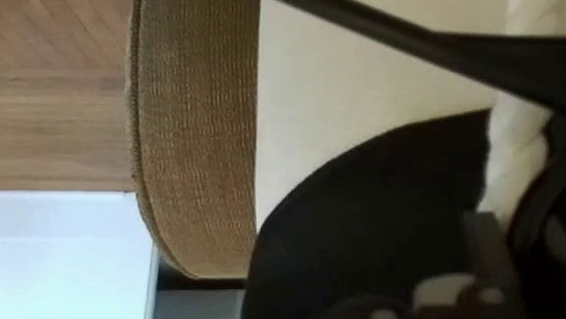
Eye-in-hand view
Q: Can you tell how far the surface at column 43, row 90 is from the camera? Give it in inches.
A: 84.2 inches
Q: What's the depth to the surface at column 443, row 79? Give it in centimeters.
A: 21.7 centimeters
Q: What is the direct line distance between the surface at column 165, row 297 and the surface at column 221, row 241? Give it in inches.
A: 135.0 inches
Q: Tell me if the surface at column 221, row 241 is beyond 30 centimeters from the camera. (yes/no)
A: Yes
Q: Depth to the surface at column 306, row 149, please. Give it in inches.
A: 9.9 inches
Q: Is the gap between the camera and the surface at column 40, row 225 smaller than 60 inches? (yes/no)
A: No
